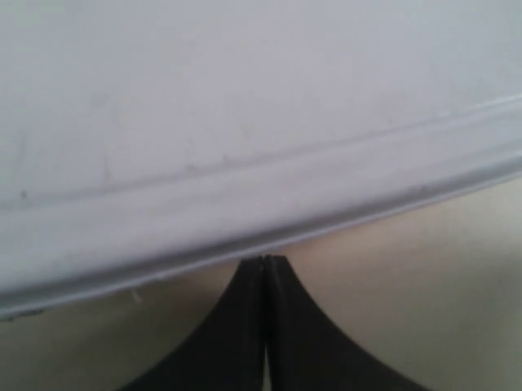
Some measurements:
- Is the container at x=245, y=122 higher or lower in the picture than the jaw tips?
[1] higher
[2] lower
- [1] higher
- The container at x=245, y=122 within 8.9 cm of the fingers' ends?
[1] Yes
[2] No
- [1] Yes
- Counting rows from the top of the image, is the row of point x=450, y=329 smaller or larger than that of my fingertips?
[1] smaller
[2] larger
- [2] larger
